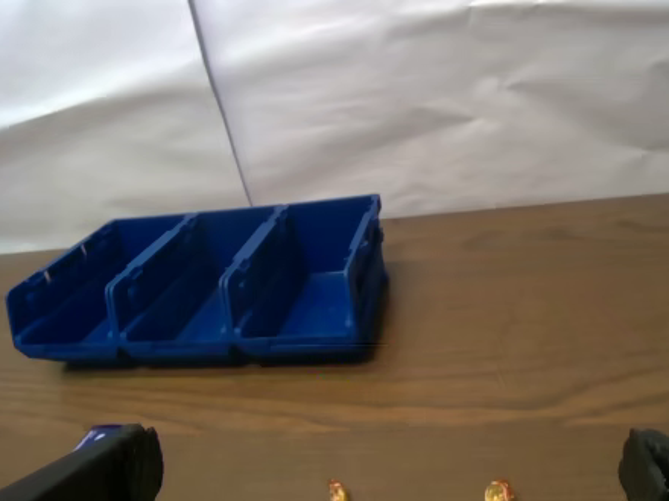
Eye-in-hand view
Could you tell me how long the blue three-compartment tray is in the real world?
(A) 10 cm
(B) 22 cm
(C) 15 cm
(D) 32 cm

(D) 32 cm

